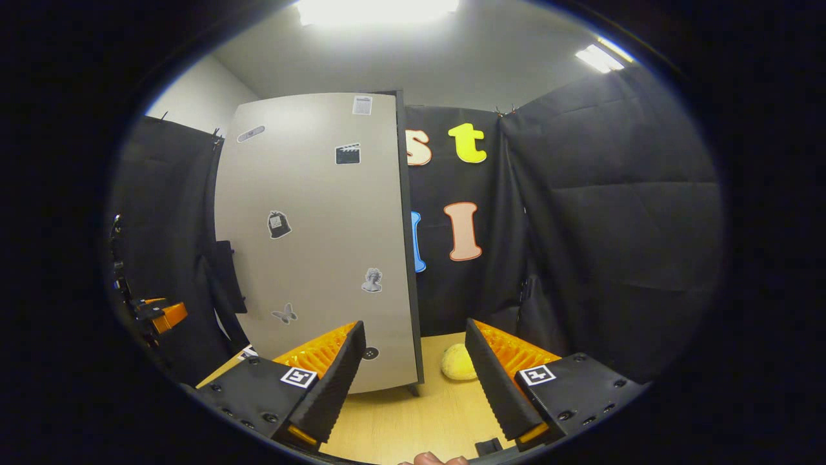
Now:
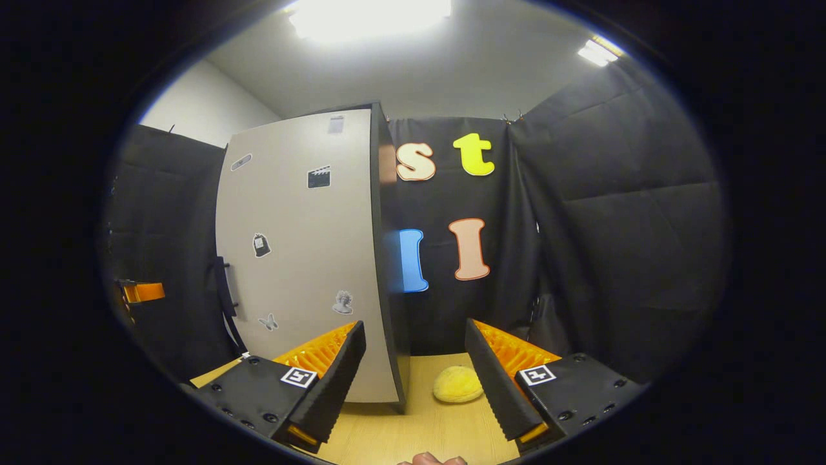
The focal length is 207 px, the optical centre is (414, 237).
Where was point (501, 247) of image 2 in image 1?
[492, 230]
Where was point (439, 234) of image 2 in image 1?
[435, 217]
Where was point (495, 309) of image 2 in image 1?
[486, 288]
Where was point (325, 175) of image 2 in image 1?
[354, 153]
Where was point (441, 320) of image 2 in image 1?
[437, 300]
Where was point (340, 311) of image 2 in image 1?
[369, 290]
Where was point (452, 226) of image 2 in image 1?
[447, 209]
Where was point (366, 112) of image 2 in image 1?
[391, 98]
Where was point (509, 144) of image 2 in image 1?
[500, 135]
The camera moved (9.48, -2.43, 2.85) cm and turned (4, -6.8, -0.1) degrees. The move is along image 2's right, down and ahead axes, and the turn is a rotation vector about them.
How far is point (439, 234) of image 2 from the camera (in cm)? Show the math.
In image 1: (435, 217)
Lens distortion: small
Corrected for the turn = (435, 217) rotated by (-4, 6.8, 0.1) degrees = (460, 231)
Shift in x = 460 − 439 = 21 px
Pixels from centre = 460 − 414 = 46 px
Depth = (focal length × move right − pixels from centre × move ahead) ÷ shift = (207 × 9.48 − 46 × 2.85) ÷ 21 = (1962.36 − 131.1) ÷ 21 = 1831.26 ÷ 21 = 87.2 cm
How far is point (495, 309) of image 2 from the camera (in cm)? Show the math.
In image 1: (486, 288)
Lens distortion: too large to triangulate
Estimated depth ≈ 87.2 cm
